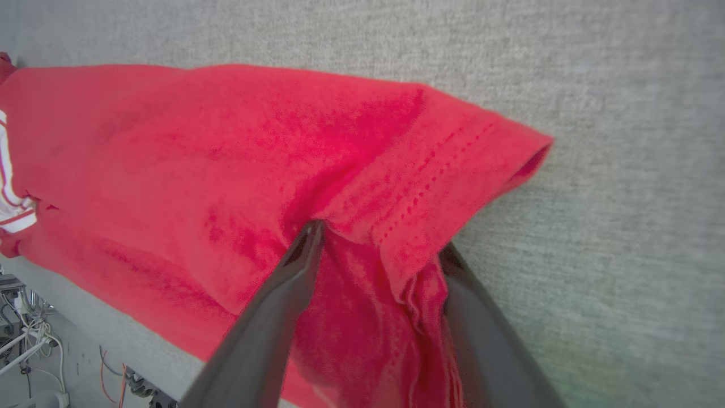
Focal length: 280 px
> At what distance from the camera does pixel (450, 34) appear?
85 millimeters.
> In the actual world, pixel (657, 330) is how far from pixel (467, 242)?
55 millimeters.
> Estimate how far pixel (654, 369) lies from pixel (265, 144) in the physical scene.
147 millimeters.
> Between pixel (265, 144) and pixel (654, 369), which is nearer the lens?
Pixel (654, 369).
> Looking at this photo, what's the depth of pixel (657, 330)?
72 millimeters.
